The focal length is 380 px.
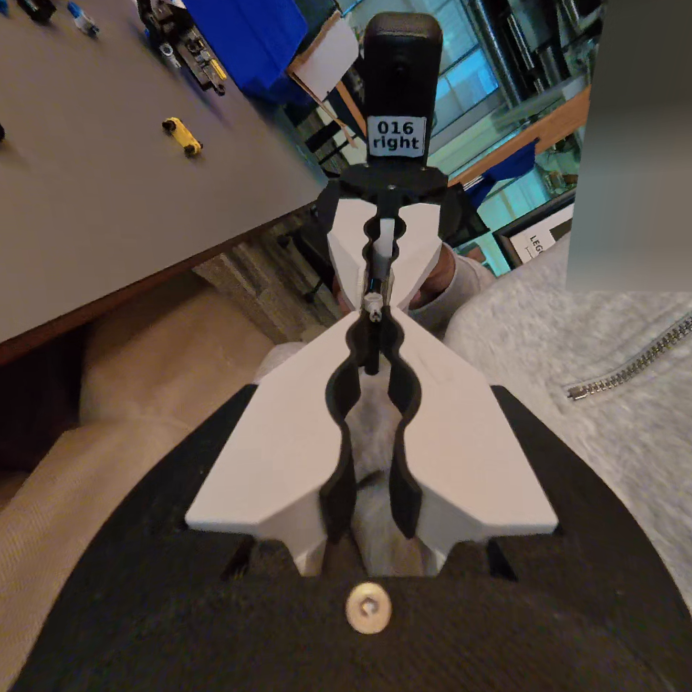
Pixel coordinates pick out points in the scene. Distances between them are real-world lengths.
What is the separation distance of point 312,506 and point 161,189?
20.4 centimetres

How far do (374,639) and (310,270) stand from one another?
255.8cm

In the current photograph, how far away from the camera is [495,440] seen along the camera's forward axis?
0.254 feet

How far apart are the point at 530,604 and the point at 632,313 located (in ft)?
0.616

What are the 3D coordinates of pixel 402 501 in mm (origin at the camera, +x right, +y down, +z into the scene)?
(11, 30, 74)

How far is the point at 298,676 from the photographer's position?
4.5 centimetres

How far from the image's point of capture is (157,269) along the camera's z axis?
177 mm

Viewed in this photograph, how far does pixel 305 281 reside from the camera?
2.363 meters

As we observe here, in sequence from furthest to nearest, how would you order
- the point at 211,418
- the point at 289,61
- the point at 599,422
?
the point at 289,61, the point at 599,422, the point at 211,418

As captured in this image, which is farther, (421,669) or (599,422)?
(599,422)

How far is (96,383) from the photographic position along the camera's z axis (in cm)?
17.1

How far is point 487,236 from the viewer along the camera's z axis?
4580 mm

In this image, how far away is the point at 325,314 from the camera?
2.350 metres

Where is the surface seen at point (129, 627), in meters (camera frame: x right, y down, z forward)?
(-0.029, 0.038, 0.054)

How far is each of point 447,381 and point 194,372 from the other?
0.494ft

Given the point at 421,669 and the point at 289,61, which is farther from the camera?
the point at 289,61

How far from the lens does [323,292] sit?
2505 millimetres
